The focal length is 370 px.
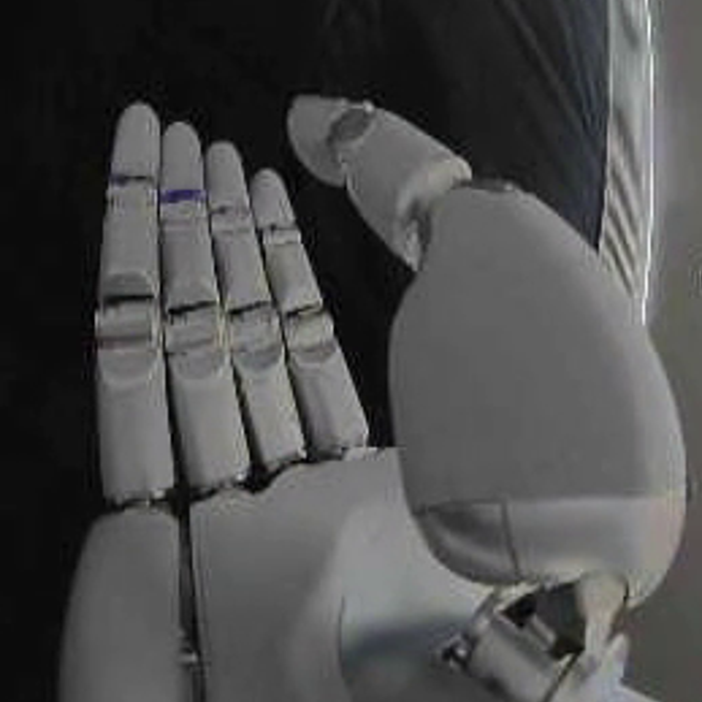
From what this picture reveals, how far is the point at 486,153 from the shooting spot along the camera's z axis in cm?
89.6

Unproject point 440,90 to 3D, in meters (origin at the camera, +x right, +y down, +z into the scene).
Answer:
(0.219, -0.502, 0.772)

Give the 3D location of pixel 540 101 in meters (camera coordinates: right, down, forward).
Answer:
(0.664, -0.666, 1.022)

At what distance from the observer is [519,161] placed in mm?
985

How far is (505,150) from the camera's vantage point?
0.944m

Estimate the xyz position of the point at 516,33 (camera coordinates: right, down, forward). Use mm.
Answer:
(541, -800, 904)

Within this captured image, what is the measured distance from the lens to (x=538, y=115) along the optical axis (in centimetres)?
102.4

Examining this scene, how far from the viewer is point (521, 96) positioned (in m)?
0.959

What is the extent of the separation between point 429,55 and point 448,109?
4.76 inches

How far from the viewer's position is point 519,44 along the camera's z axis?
91.7 cm

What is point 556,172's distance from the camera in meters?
1.137

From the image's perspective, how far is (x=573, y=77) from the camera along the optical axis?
1150 mm

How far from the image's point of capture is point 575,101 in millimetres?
1183
